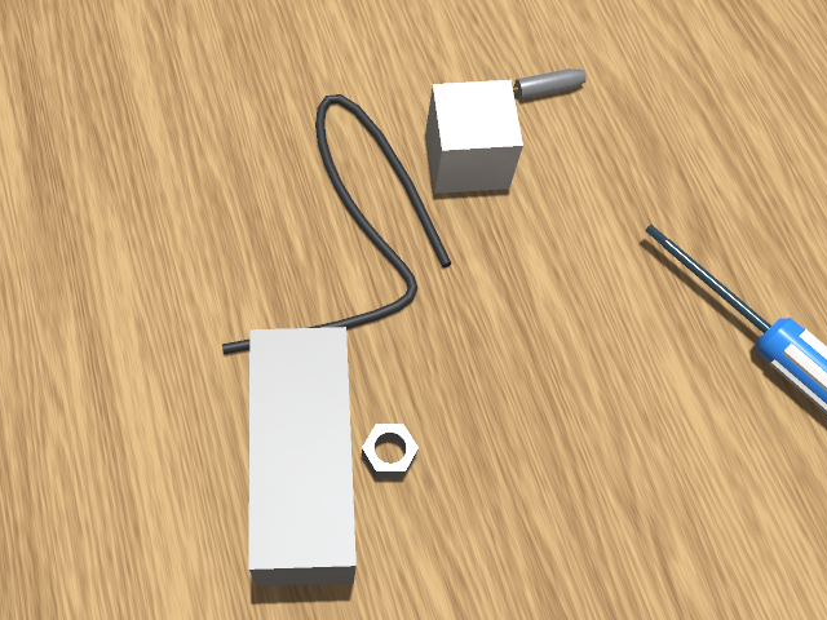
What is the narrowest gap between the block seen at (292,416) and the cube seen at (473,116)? 93 mm
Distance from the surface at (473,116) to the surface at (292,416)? 156 mm
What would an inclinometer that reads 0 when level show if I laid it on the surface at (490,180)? 90 deg
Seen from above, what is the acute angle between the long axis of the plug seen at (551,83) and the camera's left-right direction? 16 deg
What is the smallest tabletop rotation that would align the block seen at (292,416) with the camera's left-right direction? 86 deg
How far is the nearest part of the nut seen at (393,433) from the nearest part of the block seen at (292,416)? 5 mm
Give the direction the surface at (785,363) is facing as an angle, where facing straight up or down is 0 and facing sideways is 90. 68 deg
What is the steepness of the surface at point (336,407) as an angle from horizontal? 0 deg
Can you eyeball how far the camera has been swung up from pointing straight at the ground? 25 deg
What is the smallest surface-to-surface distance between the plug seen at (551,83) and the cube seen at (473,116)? 12 mm
